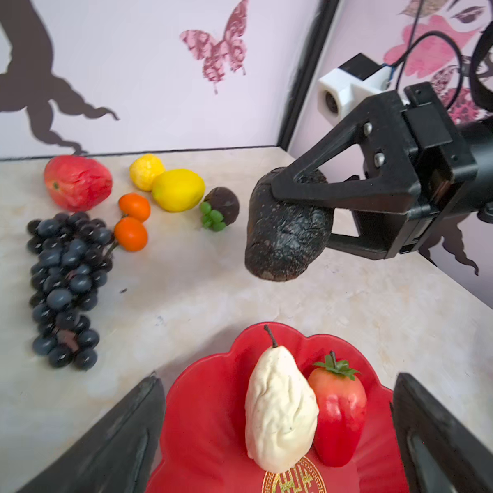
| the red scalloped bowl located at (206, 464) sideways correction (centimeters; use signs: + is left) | 5.5 |
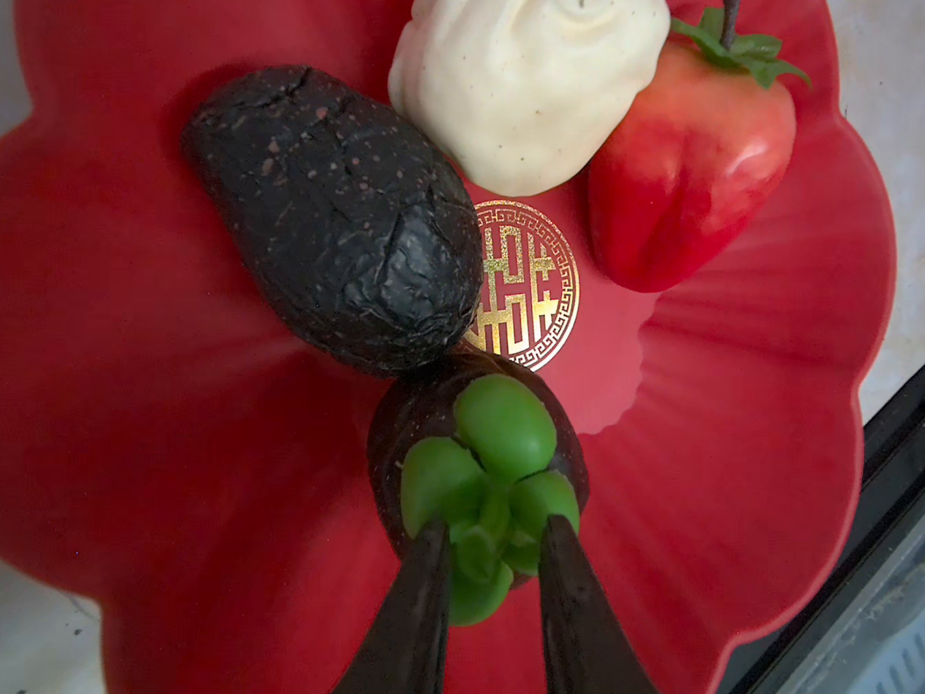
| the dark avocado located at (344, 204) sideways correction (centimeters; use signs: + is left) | 3.0 |
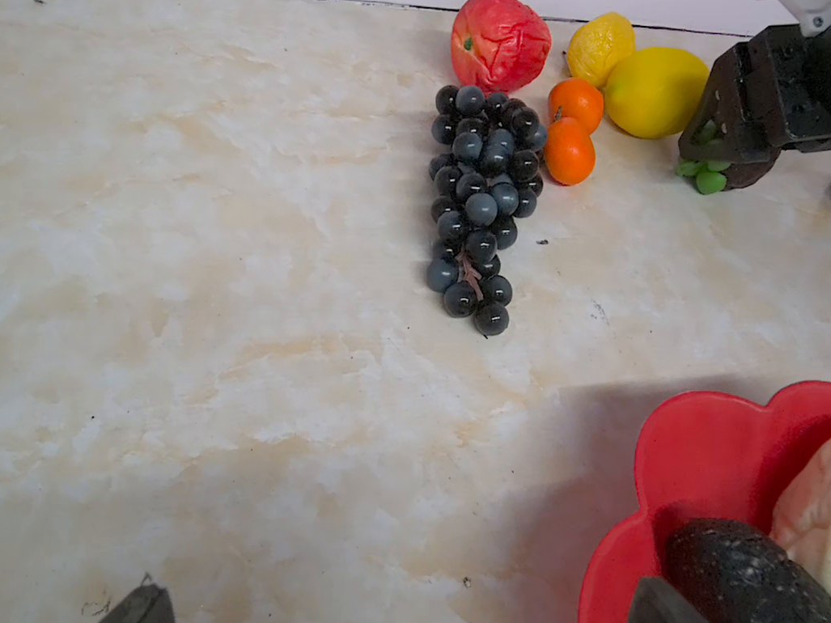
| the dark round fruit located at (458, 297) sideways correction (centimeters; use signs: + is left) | -3.7 |
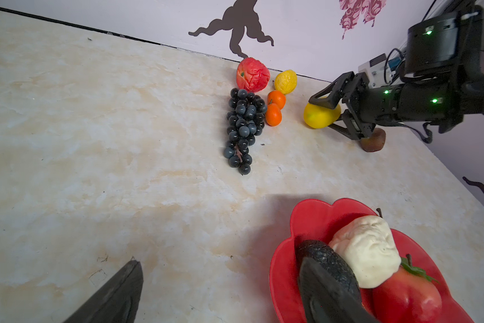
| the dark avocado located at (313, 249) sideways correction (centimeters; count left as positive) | -10.8 |
